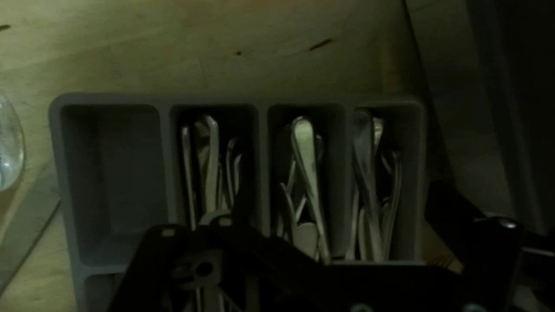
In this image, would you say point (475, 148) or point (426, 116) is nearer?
point (475, 148)

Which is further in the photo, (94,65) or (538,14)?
(94,65)

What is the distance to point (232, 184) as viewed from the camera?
243 mm

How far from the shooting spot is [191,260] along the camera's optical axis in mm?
111

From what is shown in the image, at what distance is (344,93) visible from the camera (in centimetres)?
26.5

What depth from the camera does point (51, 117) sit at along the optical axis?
199mm

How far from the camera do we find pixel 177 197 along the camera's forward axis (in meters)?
0.22

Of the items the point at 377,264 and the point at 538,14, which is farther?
the point at 538,14

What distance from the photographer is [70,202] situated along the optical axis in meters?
0.21

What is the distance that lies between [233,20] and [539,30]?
18.9 cm

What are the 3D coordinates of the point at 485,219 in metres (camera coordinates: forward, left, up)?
(0.122, -0.079, -0.024)

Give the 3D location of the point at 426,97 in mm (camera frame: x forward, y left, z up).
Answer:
(235, -108, 44)

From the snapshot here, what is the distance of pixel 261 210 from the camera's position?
229 mm

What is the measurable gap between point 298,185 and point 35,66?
21.4 centimetres

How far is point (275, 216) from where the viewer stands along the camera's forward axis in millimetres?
256

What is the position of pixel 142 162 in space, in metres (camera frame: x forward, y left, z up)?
(0.249, 0.108, -0.004)

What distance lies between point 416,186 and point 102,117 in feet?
0.80

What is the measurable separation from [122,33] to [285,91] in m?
0.13

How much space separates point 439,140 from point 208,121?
17.1cm

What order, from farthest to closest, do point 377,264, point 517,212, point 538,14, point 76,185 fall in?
1. point 76,185
2. point 517,212
3. point 538,14
4. point 377,264

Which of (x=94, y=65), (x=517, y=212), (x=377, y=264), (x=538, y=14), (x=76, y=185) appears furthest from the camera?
(x=94, y=65)

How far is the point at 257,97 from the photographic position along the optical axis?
0.704 ft

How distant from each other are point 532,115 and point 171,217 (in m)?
0.22
